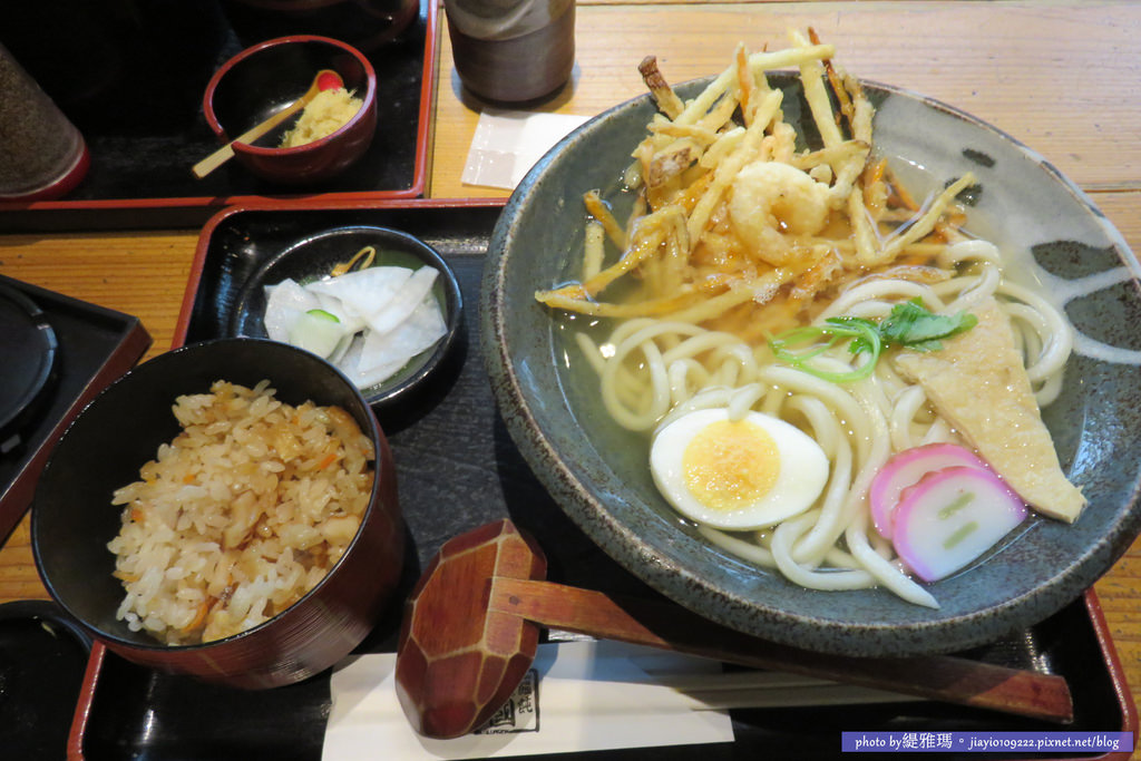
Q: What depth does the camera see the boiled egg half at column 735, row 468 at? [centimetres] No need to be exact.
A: Estimated at 25 centimetres.
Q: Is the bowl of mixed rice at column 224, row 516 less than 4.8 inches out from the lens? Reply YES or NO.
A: NO
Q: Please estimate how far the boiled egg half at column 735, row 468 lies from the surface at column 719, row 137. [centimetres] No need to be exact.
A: Around 12 centimetres.
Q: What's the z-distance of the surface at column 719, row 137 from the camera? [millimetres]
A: Somewhere near 287 millimetres.
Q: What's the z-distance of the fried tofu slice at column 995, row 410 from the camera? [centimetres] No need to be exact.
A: About 25 centimetres.
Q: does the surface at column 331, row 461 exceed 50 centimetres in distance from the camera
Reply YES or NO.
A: NO
